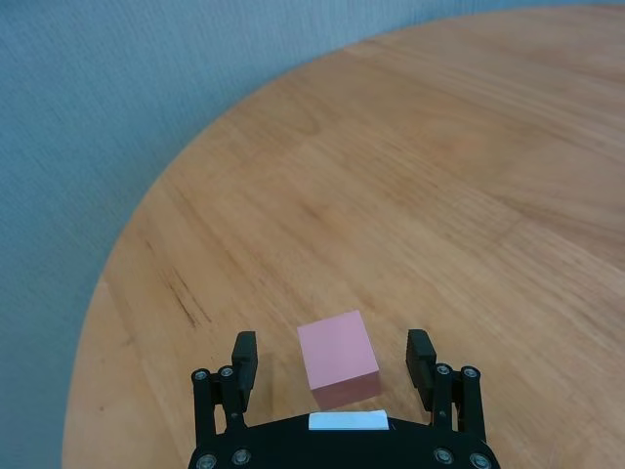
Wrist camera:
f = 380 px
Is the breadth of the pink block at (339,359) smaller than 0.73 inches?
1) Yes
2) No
2

